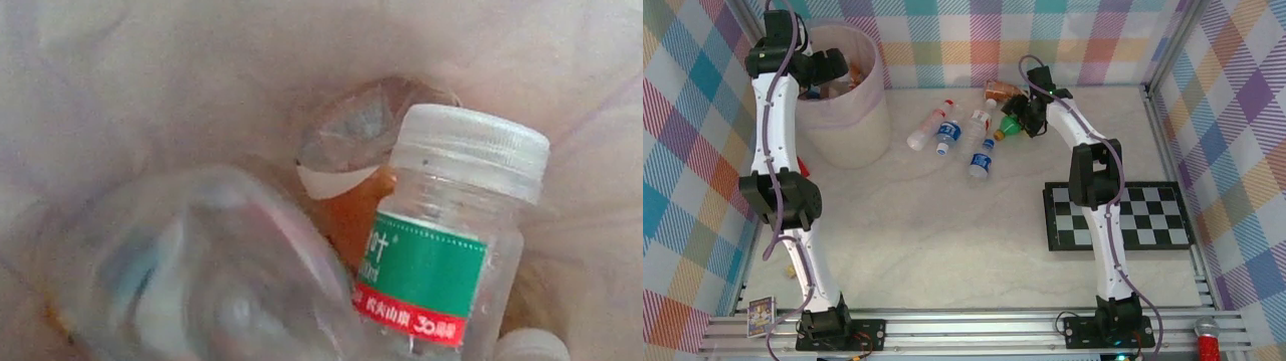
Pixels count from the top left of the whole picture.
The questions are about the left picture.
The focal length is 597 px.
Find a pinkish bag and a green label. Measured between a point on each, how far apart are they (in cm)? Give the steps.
Pinkish bag: at (102, 13), depth ≈ 15.0 cm
Green label: at (442, 239), depth ≈ 14.7 cm
Difference in the image plane ≈ 10.4 cm
Depth difference = 15.0 - 14.7 = 0.3 cm
Total distance = √(difference in the image plane² + depth difference²) = √(10.4² + 0.3²) = 10.4 cm
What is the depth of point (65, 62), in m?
0.15
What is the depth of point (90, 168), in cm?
19.8
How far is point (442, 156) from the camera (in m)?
0.15
